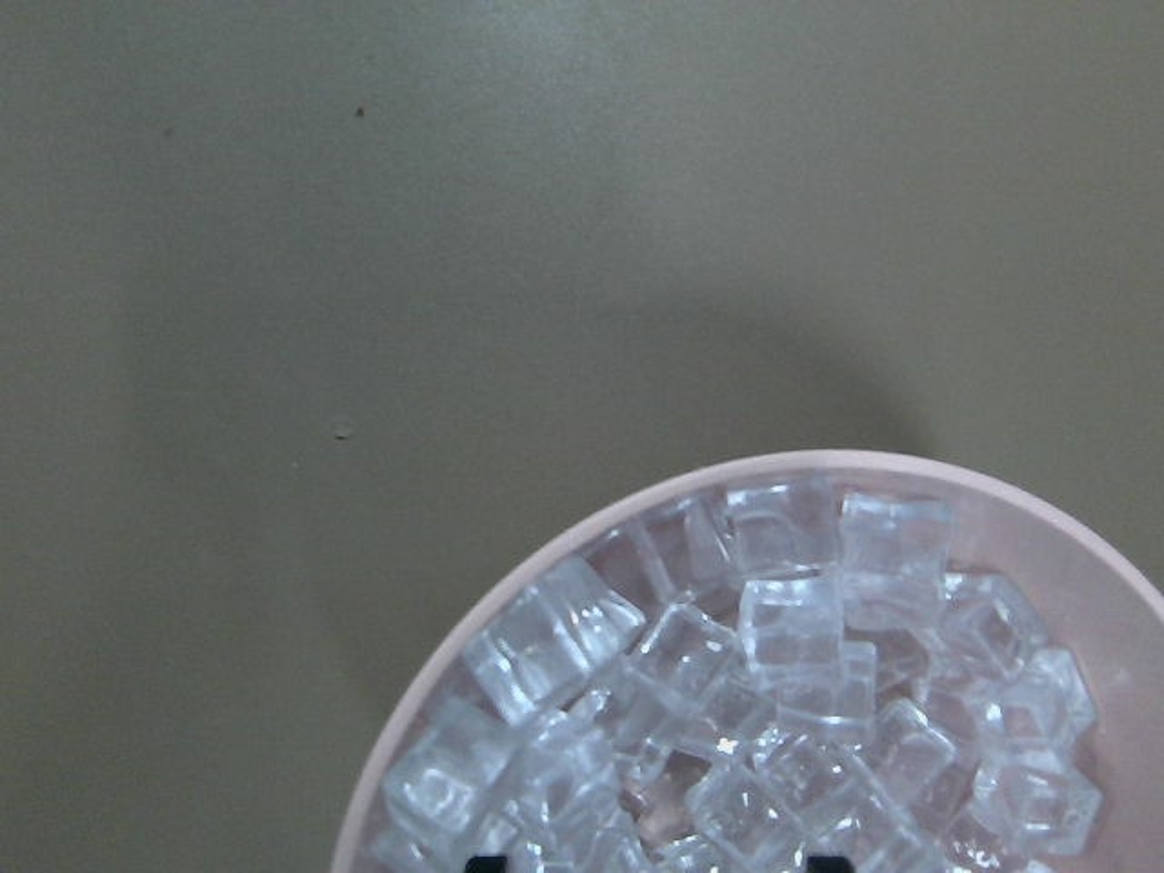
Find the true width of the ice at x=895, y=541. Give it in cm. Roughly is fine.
3
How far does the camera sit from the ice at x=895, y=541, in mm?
202
